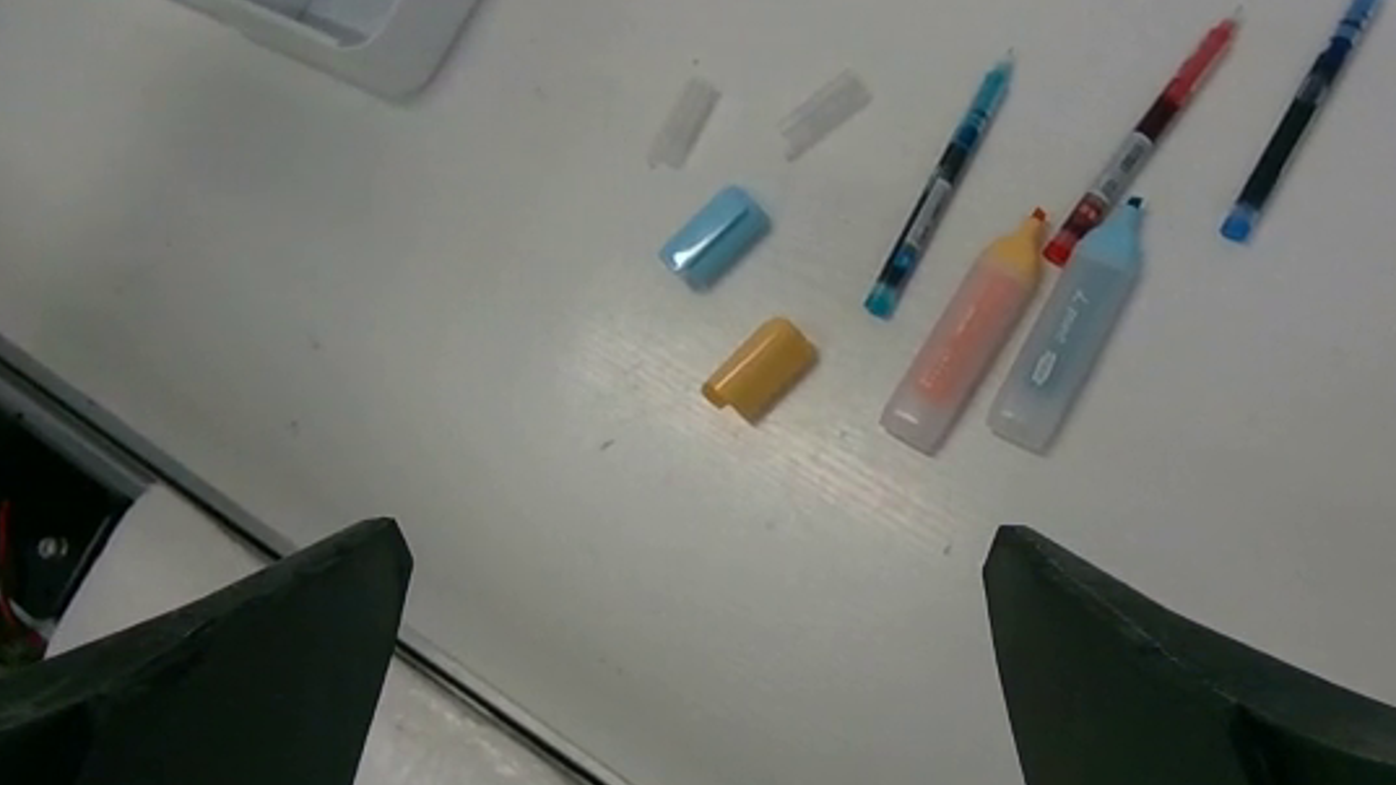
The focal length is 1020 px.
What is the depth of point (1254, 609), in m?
0.34
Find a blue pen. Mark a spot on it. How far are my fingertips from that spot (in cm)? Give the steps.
Where the fingertips would meet: pixel (689, 547), depth: about 14.9 cm
Blue pen: pixel (970, 136), depth: about 40.9 cm
Ahead = object depth - fingertip depth = 40.9 - 14.9 = 26.0 cm
Right of the fingertips: about 10.3 cm
Down from the fingertips: about -13.1 cm
Distance = sqrt(ahead^2 + right^2 + down^2) = sqrt(26.0^2 + 10.3^2 + (-13.1)^2) = 30.9 cm
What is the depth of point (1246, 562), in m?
0.35
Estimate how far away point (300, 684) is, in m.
0.11
